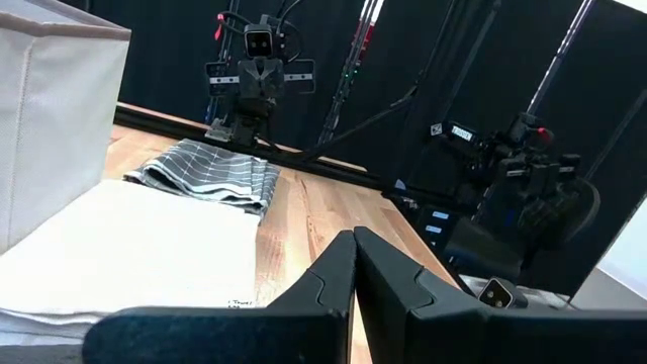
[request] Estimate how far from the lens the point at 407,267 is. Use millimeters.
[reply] About 74mm.
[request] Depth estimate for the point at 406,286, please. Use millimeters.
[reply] Approximately 66mm.
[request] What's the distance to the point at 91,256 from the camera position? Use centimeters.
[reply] About 28cm.
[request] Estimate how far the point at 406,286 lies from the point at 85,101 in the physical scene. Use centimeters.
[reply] About 35cm, straight-line.
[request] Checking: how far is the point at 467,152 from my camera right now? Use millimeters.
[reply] Around 792mm.
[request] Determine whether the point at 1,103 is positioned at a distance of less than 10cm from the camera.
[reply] nope
